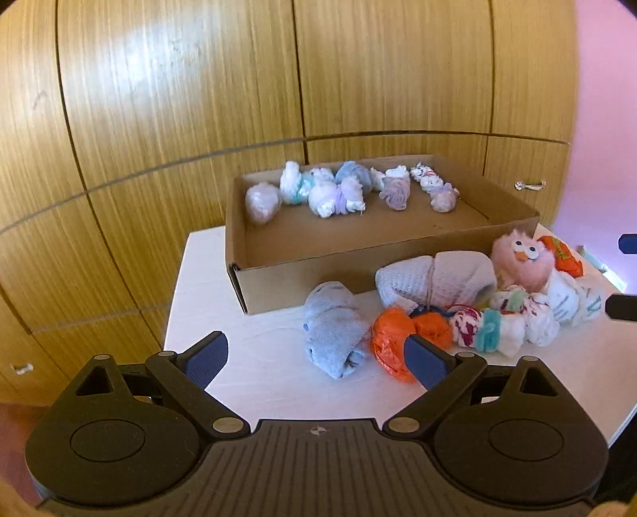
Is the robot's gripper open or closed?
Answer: It is open
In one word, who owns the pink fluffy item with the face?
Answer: Unknown
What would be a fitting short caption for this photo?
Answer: Sorting fabric bundles on a table
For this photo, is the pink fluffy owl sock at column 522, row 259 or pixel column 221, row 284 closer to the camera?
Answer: pink fluffy owl sock at column 522, row 259
